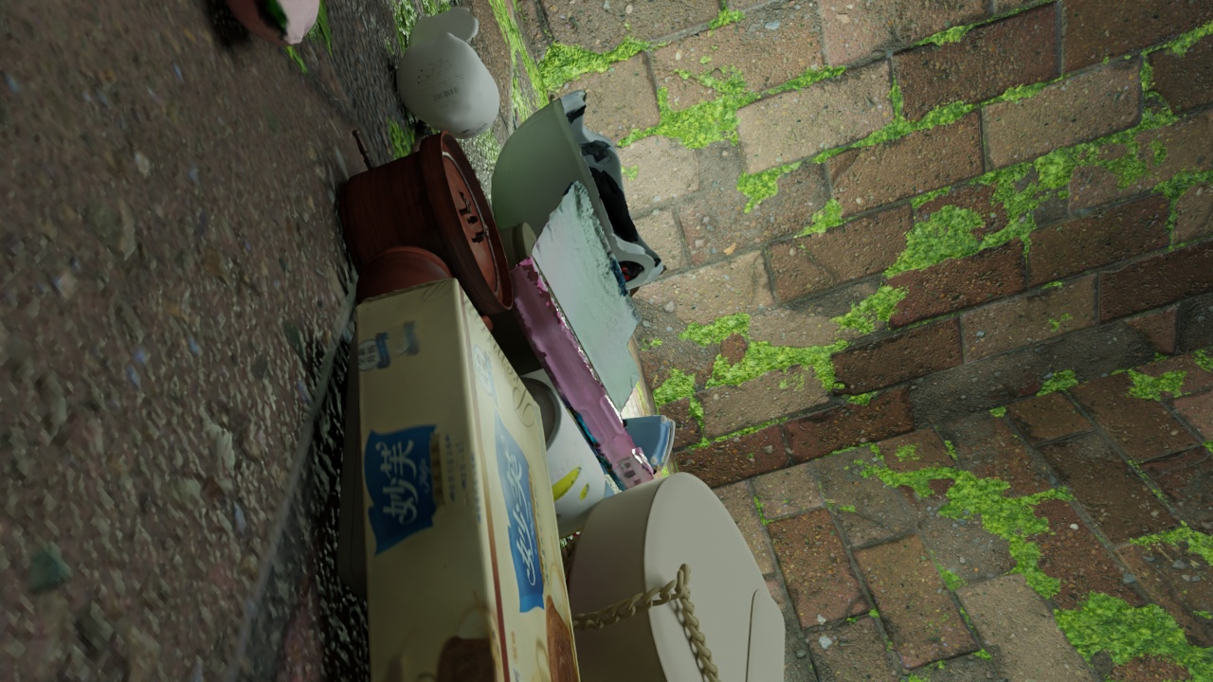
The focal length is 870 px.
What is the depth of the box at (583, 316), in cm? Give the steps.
Edges: (553, 208), (645, 482)
Actual size ≈ 23.0 cm
Size in the image = √((645 − 553)² + (482 − 208)²) = 289 px
Distance from the camera = focal length × actual size ÷ size in the image = 870 × 23.0 ÷ 289 = 69.2 cm
